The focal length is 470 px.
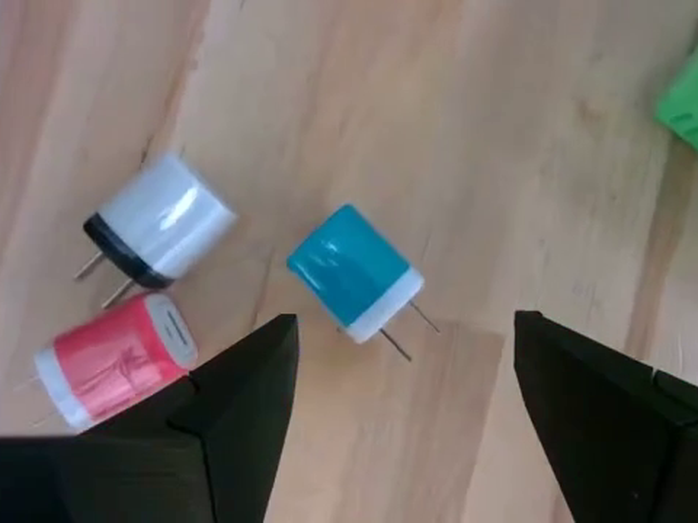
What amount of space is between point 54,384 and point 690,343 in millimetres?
217

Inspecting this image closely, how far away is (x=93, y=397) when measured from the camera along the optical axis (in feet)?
0.480

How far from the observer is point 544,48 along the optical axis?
17.4cm

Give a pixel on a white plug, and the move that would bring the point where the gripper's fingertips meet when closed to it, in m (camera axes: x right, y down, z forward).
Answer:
(159, 218), offset (-0.073, -0.030, 0.038)

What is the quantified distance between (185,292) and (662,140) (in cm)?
18.6

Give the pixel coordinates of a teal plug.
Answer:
(351, 276)

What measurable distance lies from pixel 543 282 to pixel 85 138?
175mm

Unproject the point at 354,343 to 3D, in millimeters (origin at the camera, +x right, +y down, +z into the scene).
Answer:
(2, 29, 171)

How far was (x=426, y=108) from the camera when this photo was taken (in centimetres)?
17.4

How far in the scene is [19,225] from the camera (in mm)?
175

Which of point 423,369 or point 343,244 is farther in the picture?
point 423,369

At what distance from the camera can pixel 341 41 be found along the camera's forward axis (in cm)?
17.5

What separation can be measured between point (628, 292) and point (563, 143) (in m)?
0.061

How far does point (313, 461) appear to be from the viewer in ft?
0.558

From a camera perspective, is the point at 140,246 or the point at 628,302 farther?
the point at 628,302

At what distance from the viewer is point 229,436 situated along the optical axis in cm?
6.8

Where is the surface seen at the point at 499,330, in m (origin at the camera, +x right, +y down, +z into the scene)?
(0.055, 0.025, 0.171)

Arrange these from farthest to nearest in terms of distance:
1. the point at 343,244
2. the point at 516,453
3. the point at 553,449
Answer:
1. the point at 516,453
2. the point at 343,244
3. the point at 553,449

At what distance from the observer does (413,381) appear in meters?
0.171
